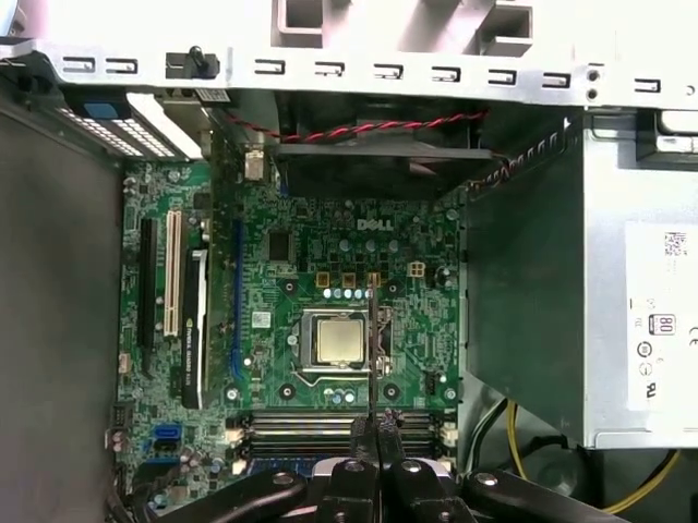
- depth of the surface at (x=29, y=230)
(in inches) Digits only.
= 8.6
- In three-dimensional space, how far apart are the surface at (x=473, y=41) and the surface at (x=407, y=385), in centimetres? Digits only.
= 26.9
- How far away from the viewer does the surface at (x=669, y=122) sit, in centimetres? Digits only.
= 17.1
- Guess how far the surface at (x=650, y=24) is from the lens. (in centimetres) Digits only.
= 34.8
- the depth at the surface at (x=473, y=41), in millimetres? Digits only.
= 335
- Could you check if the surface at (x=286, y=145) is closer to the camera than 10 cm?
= no
